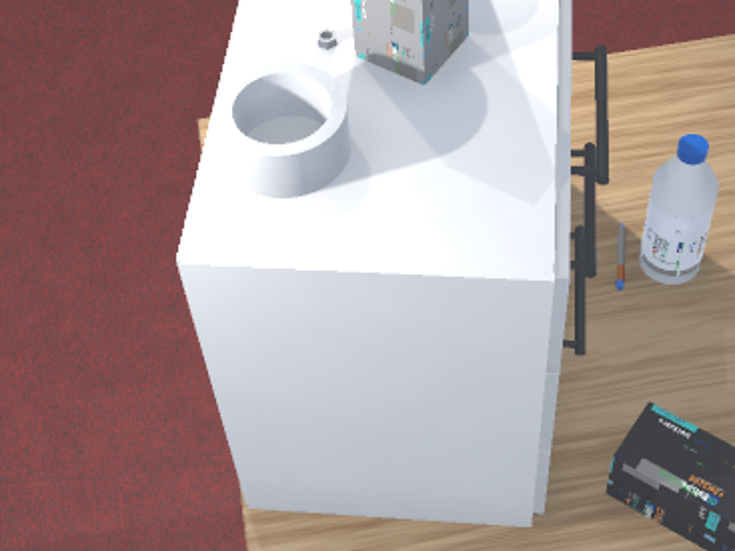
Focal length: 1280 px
Q1. Would you say the spot at (x=463, y=491) or the spot at (x=169, y=337) is farther from the camera?
A. the spot at (x=463, y=491)
B. the spot at (x=169, y=337)
A1. B.

Q2. am i right that the spot at (x=447, y=427) is further from camera than the spot at (x=671, y=203)
A. No
B. Yes
A2. A.

Q3. What's the distance from my viewpoint to the spot at (x=667, y=167)?
A. 15.5 cm
B. 129.8 cm
C. 31.5 cm
D. 64.0 cm
A3. B.

Q4. how far the spot at (x=447, y=427) from the spot at (x=509, y=49)
A. 19.4 cm
B. 54.6 cm
C. 32.5 cm
D. 91.6 cm
A4. C.

Q5. What's the range from the camera to the spot at (x=509, y=49)?
A. 72.4 cm
B. 106.8 cm
C. 157.6 cm
D. 232.5 cm
A5. B.

Q6. Measure the spot at (x=261, y=307) to the spot at (x=463, y=491), straight line.
A. 15.4 cm
B. 66.8 cm
C. 139.0 cm
D. 32.1 cm
A6. D.

Q7. Please report the distance between the lens and the spot at (x=261, y=307).
A. 98.5 cm
B. 60.8 cm
A7. A.

